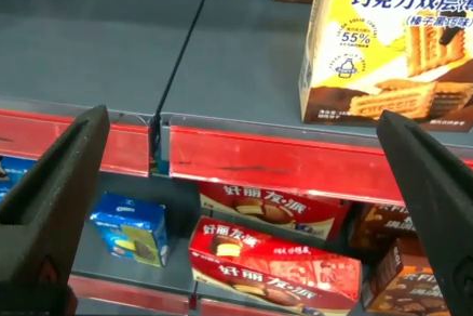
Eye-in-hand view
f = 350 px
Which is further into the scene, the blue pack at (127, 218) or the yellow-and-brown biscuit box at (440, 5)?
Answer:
the blue pack
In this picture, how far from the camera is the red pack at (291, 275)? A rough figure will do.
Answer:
494 mm
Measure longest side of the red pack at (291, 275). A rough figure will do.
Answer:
240 mm
